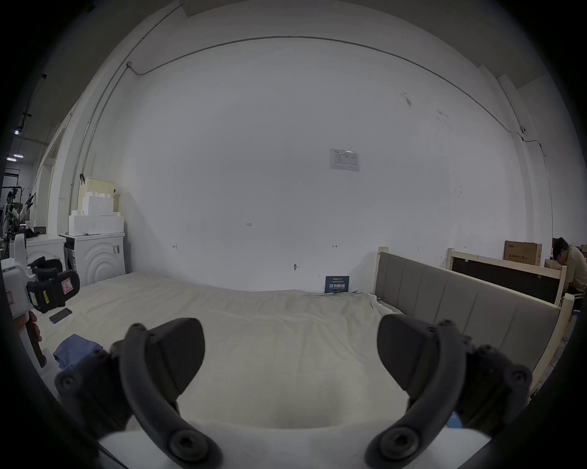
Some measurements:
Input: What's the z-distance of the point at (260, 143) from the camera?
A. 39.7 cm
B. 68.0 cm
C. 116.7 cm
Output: C
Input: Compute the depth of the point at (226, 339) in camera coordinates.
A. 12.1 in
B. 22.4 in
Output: B
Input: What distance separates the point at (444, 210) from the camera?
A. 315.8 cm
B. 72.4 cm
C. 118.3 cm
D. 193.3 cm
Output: C
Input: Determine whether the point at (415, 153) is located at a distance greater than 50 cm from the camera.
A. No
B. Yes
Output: B
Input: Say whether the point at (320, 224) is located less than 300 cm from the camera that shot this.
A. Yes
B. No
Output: A
